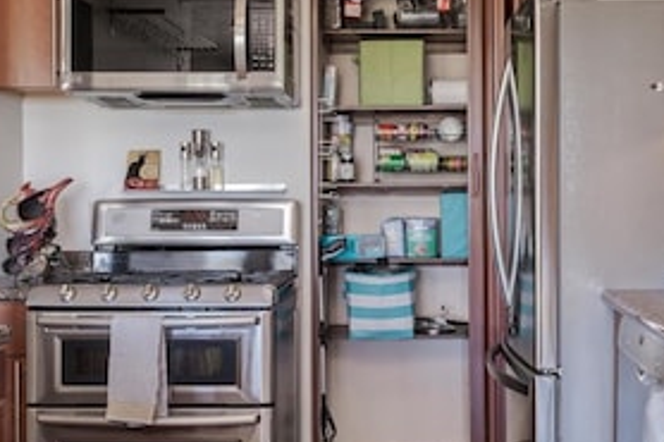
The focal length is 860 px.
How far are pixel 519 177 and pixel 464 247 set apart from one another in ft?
3.11

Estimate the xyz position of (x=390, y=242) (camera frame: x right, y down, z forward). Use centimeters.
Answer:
(25, 9, 356)

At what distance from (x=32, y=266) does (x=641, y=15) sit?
2181mm

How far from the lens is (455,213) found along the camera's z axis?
3476mm

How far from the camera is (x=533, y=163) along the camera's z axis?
92.8 inches

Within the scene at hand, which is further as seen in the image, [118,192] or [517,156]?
[118,192]

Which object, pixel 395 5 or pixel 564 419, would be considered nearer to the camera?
pixel 564 419

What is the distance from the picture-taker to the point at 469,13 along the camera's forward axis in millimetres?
3319

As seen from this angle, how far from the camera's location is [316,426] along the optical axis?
130 inches

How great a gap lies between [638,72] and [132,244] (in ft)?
6.48

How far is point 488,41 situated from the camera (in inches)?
130

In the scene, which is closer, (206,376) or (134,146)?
(206,376)

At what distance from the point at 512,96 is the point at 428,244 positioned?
3.48ft

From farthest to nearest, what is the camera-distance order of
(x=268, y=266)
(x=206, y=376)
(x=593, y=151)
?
(x=268, y=266)
(x=206, y=376)
(x=593, y=151)

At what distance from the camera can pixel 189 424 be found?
8.61 ft

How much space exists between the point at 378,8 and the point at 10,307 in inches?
73.5

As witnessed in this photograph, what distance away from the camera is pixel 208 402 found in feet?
8.65

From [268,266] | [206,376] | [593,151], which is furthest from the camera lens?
[268,266]

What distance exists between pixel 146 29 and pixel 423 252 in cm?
138

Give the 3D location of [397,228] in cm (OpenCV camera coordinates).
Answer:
(28, 3, 355)

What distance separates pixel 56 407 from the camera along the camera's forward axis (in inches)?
106

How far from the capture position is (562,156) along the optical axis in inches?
88.9

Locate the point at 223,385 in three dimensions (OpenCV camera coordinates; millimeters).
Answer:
(-319, 492, 2639)
